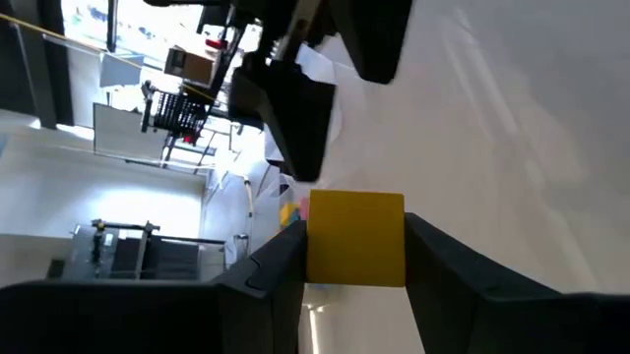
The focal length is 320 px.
Question: Jaw opening for the yellow block at (355, 227)?
A: 28 millimeters
B: 45 millimeters
C: 74 millimeters
D: 122 millimeters
Answer: A

Question: Checking: how far is the yellow block at (355, 227) from my camera right now?
A: 94 millimeters
B: 65 millimeters
C: 135 millimeters
D: 194 millimeters
Answer: A

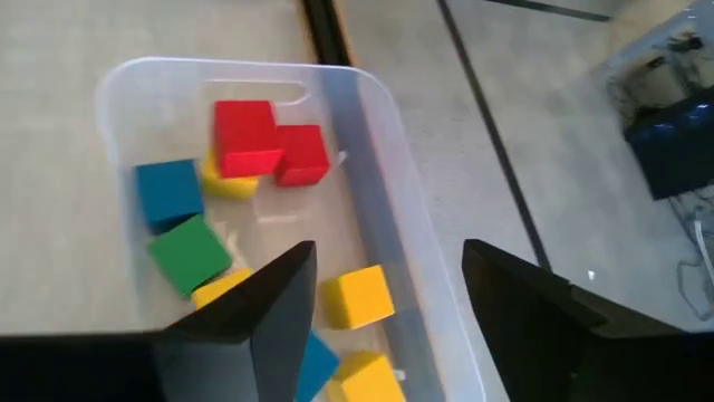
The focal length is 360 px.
Question: Checking: how far is the yellow block at (355, 294) from my camera right now?
A: 205 millimeters
B: 97 millimeters
C: 46 millimeters
D: 22 millimeters
Answer: A

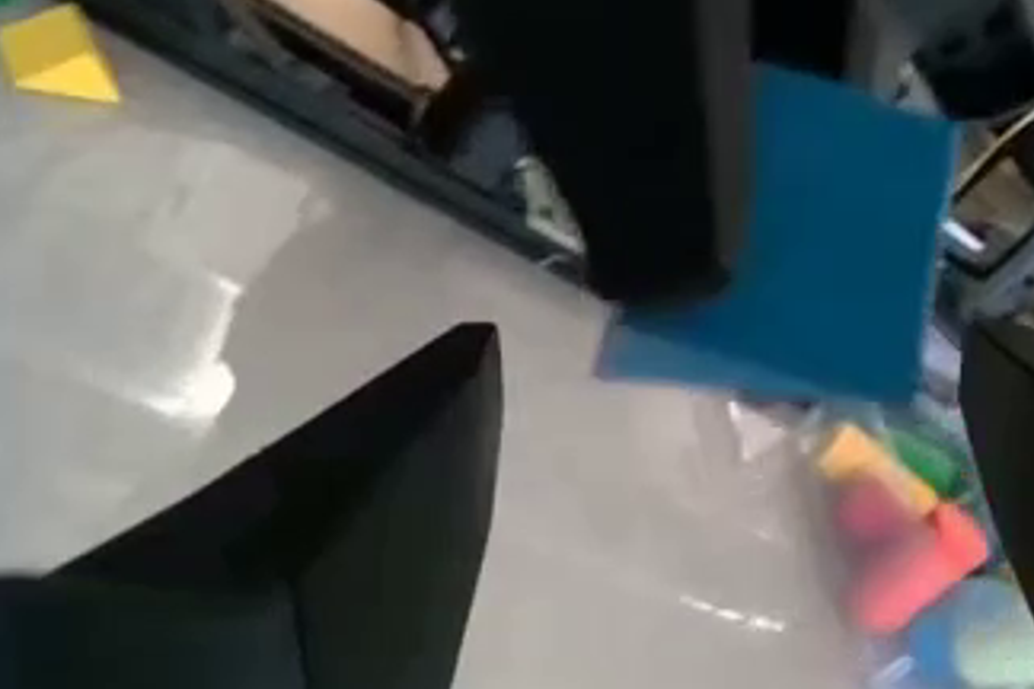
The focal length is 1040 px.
Question: Checking: how far is the yellow block at (49, 52) from my camera right now?
A: 382 millimeters
B: 1447 millimeters
C: 743 millimeters
Answer: A

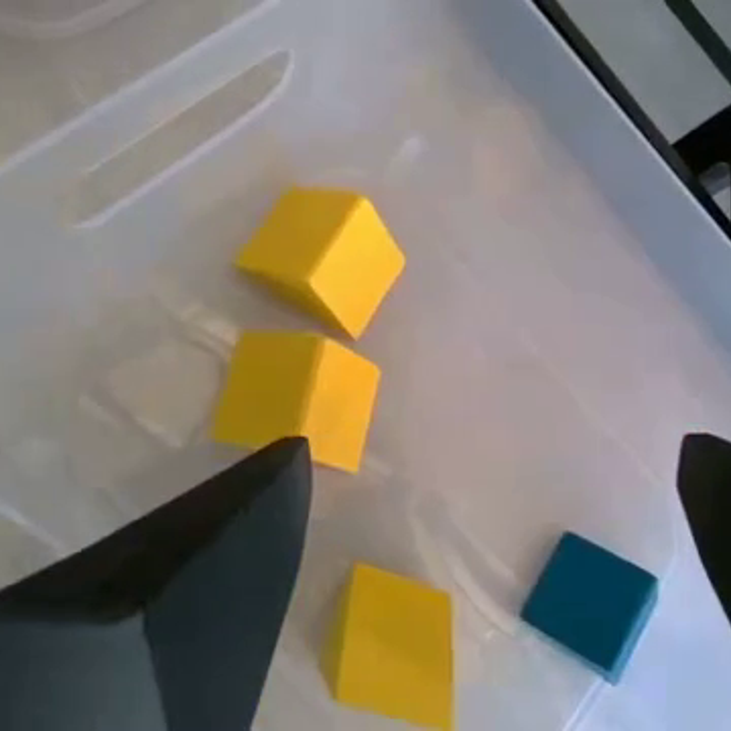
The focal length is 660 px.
Question: Checking: how far is the blue block at (589, 606) from my camera right now?
A: 196 millimeters
B: 116 millimeters
Answer: A

